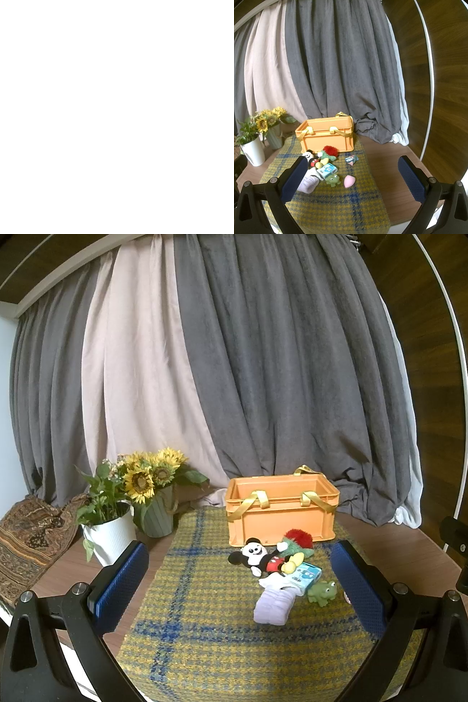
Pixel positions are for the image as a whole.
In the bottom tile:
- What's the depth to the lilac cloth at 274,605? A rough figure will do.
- 31 cm
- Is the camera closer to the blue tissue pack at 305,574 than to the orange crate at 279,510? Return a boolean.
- true
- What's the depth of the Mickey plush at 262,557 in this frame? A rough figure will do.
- 46 cm
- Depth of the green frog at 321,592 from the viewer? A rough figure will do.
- 33 cm
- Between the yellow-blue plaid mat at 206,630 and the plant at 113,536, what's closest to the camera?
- the yellow-blue plaid mat
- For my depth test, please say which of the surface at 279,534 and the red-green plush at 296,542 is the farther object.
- the surface at 279,534
